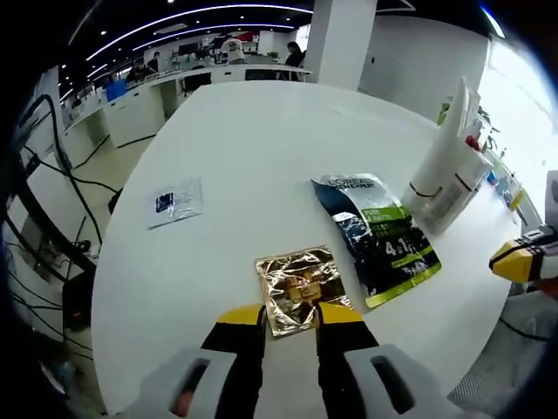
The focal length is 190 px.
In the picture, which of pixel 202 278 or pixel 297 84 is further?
pixel 297 84

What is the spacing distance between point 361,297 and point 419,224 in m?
0.139

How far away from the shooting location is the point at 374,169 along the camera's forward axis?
0.256m

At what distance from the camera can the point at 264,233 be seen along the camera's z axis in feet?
0.534

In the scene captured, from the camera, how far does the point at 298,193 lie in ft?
0.658

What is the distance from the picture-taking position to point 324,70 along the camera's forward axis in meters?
1.823

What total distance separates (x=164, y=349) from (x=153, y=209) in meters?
0.146

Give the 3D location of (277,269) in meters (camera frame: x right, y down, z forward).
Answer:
(-0.008, 0.038, 0.141)

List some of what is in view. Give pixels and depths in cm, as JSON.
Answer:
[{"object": "dark green-and-black sachet", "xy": [377, 236], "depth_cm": 16.6}]

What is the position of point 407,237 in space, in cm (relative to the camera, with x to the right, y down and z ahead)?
(13.0, 1.8, 16.9)

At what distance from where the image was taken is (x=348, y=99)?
624mm

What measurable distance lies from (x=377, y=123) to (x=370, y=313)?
0.521 m

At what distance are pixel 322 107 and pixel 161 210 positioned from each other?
0.478 m

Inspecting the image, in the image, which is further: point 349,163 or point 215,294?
point 349,163

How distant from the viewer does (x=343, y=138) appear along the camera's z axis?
0.316 m

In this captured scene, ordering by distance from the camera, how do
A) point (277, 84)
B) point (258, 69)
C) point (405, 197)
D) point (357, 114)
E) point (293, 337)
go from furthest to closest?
point (258, 69)
point (277, 84)
point (357, 114)
point (405, 197)
point (293, 337)

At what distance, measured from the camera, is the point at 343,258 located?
0.504 ft

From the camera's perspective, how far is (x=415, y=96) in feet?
5.480
